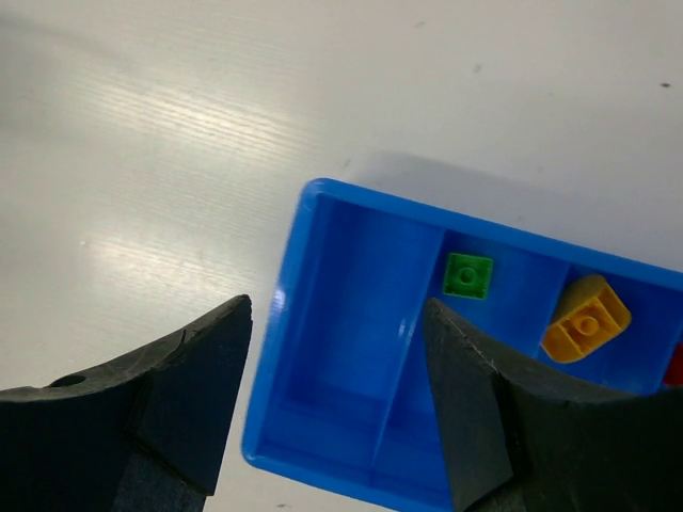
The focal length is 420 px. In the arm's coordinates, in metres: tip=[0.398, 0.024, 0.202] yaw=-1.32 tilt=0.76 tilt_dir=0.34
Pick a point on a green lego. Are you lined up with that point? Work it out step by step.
Green lego: pixel (467, 275)
Going straight down, the gripper lands at: (365, 248)
Error right in the image: about 0.078 m
Error up in the image: about -0.018 m
Image right, in the arm's axes = (cos(yaw), sin(yaw)) = (cos(-1.32), sin(-1.32)) = (0.248, -0.969)
Image up, in the arm's axes = (-sin(yaw), cos(yaw)) = (0.969, 0.248)
Move = error right * image right + error up * image up = 0.078 * (0.248, -0.969) + (-0.018) * (0.969, 0.248) = (0.002, -0.080) m
Goal = tip + move = (0.398, 0.024) + (0.002, -0.080) = (0.400, -0.056) m
Length of the move = sqrt(0.002^2 + (-0.080)^2) = 0.080 m
Lined up (within 0.02 m)? 0.080 >= 0.02, so no
